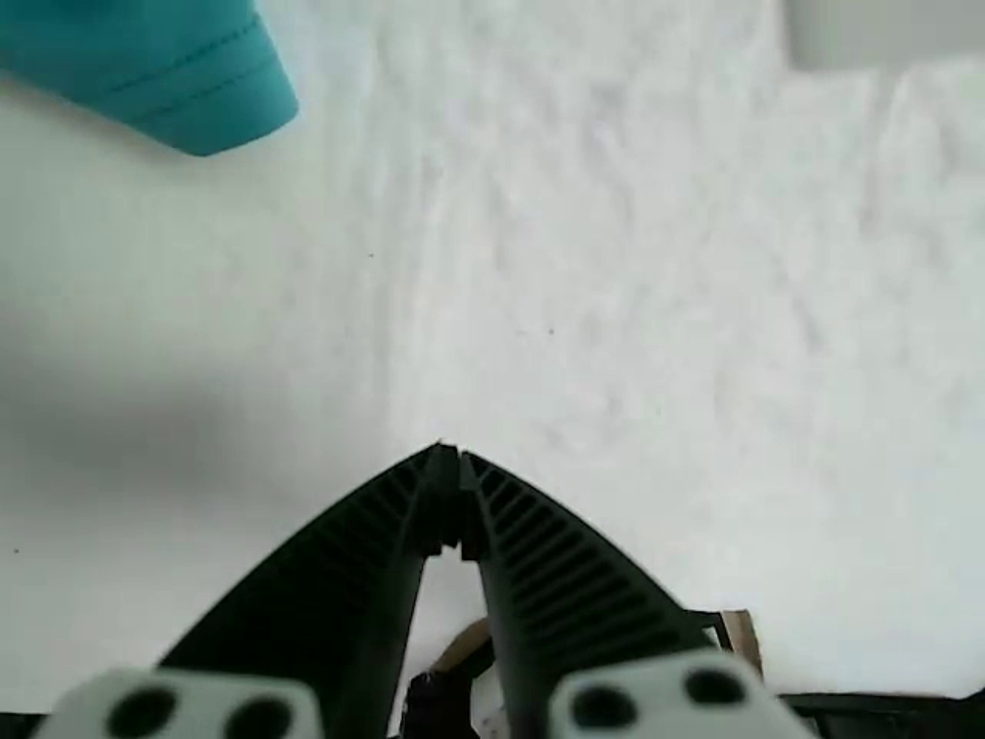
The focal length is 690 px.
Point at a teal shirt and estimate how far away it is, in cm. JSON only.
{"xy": [170, 70], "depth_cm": 13.1}
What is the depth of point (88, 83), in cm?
13.5
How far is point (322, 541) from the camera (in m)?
0.105
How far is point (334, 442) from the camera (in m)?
0.213
